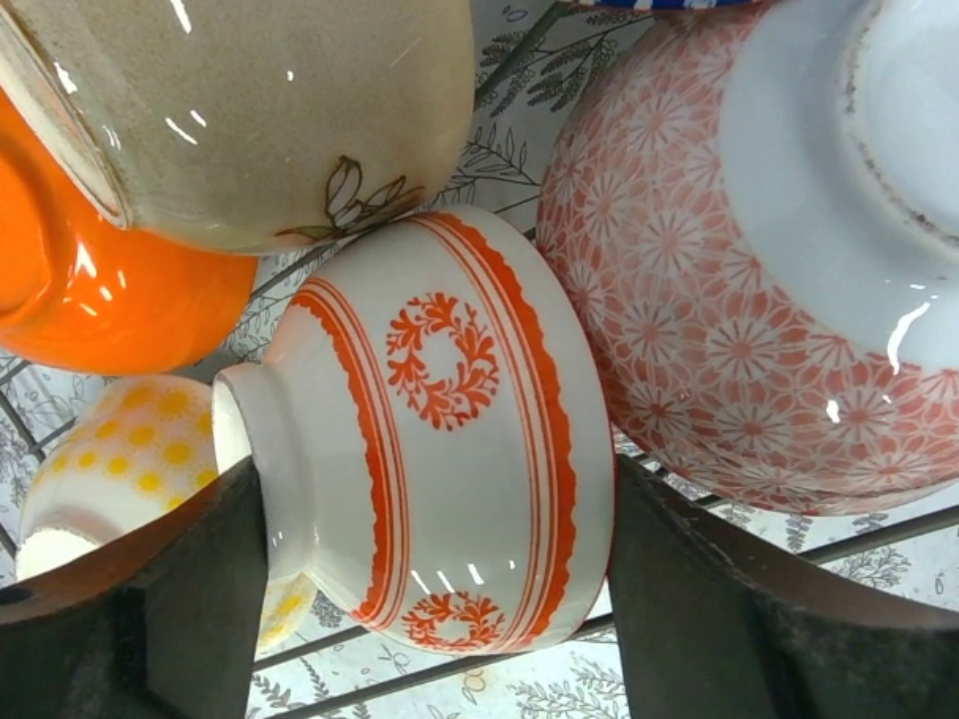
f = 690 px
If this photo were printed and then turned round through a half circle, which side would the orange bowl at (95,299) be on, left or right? right
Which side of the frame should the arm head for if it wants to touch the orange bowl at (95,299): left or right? left
